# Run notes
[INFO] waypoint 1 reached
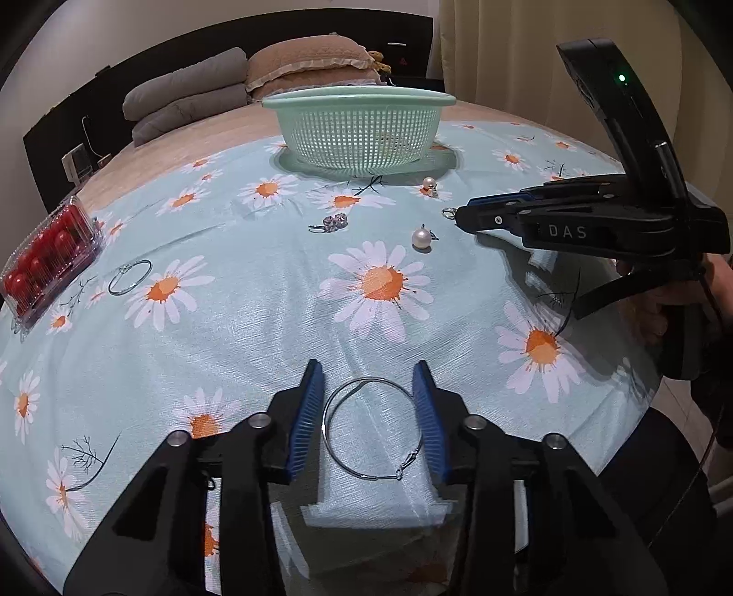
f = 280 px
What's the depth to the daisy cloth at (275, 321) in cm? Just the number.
13.3
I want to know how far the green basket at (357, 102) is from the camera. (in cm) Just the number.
18.0
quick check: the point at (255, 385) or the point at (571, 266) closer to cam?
point at (255, 385)
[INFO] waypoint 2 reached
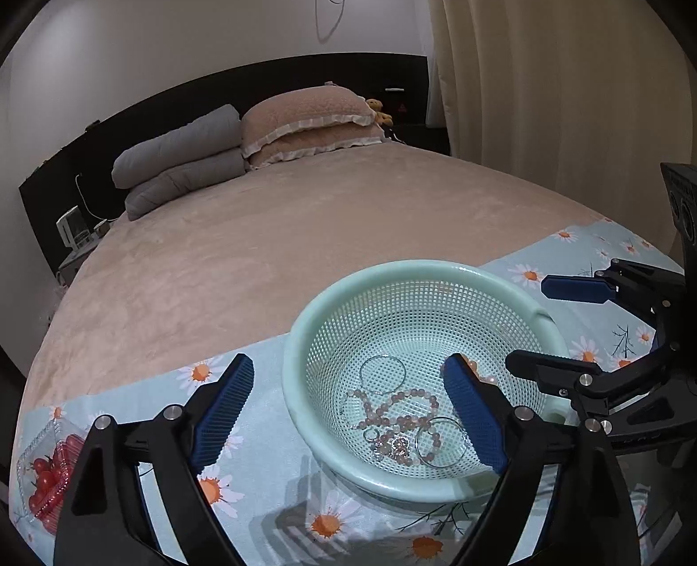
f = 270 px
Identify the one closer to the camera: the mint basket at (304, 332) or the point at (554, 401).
point at (554, 401)
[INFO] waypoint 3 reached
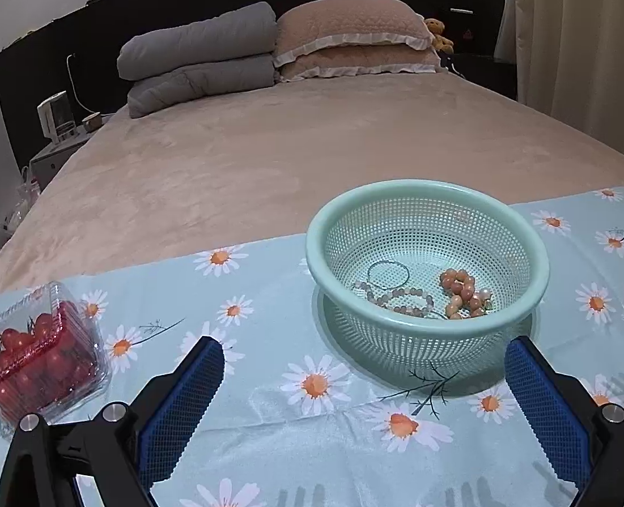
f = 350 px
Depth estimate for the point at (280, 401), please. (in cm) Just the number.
25.8
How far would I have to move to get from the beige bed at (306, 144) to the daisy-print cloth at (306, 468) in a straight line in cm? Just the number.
58.0
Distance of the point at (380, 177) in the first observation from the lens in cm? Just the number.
24.3
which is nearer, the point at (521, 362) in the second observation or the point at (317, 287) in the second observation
point at (521, 362) in the second observation
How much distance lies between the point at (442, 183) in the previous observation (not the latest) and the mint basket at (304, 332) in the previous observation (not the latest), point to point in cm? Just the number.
60.5
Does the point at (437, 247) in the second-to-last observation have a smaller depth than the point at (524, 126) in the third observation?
Yep.
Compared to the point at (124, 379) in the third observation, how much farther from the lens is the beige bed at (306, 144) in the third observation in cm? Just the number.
37.8
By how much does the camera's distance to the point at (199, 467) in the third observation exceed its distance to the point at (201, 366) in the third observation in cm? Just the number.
11.8
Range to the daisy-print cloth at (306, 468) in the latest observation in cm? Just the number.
21.4
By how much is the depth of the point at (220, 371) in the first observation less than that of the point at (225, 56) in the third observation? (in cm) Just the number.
103.0
